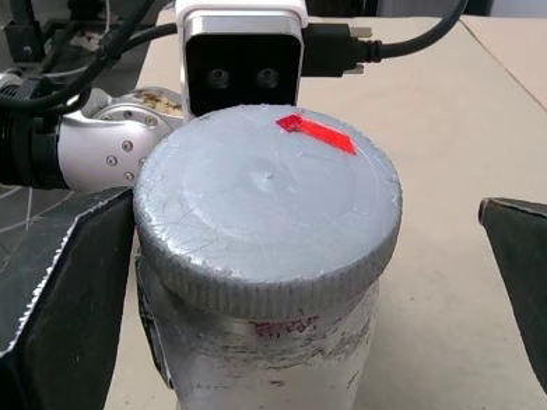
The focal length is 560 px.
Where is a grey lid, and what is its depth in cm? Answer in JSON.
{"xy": [266, 223], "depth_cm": 8.4}
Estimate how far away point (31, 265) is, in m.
0.067
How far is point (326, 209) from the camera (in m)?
0.090
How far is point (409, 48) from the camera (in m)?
0.211
